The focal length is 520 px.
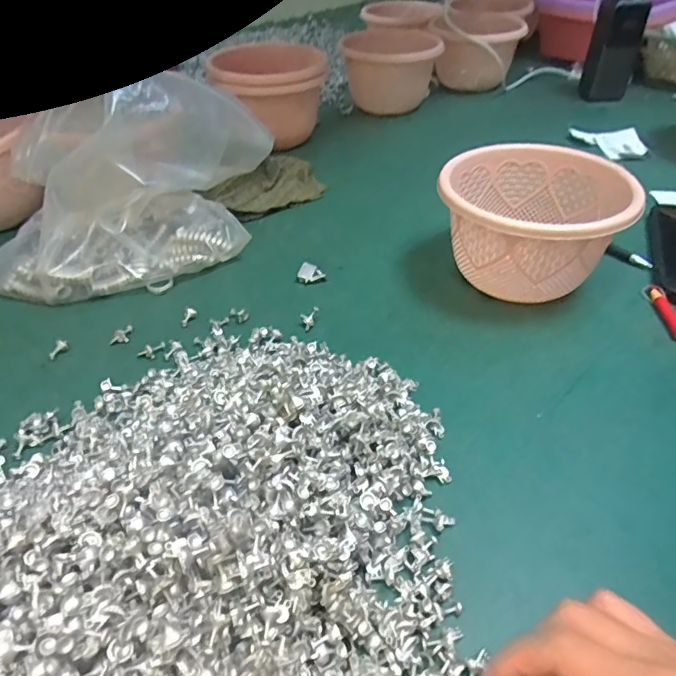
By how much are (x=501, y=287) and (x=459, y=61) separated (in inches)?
20.39

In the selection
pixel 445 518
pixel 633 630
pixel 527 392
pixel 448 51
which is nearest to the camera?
pixel 633 630

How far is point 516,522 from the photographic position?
0.283 m

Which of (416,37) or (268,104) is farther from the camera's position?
(416,37)

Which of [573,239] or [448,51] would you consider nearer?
[573,239]

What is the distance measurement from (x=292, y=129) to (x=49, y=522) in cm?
54.3

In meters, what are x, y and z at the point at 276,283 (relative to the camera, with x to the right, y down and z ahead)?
(-0.053, -0.047, 0.449)

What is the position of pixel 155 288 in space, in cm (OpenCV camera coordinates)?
(-15.7, -4.2, 44.4)

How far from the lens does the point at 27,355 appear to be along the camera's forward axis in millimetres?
390

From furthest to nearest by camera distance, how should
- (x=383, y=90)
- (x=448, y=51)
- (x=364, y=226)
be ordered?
(x=448, y=51), (x=383, y=90), (x=364, y=226)

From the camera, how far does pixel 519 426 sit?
0.330 m

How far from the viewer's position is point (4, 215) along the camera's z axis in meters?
0.501

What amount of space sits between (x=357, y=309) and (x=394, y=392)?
0.363ft

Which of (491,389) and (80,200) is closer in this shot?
(491,389)

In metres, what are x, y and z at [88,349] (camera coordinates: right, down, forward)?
(-0.191, 0.008, 0.394)

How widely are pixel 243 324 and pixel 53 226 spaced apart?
175 millimetres

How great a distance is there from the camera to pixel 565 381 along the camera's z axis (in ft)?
1.181

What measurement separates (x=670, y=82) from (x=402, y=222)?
1.741 ft

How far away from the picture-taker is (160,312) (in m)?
0.426

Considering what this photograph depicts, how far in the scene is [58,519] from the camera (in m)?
0.217

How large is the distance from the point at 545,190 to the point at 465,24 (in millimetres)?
500

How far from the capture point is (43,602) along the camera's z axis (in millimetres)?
200

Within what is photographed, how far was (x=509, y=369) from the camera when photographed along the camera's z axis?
0.368 m
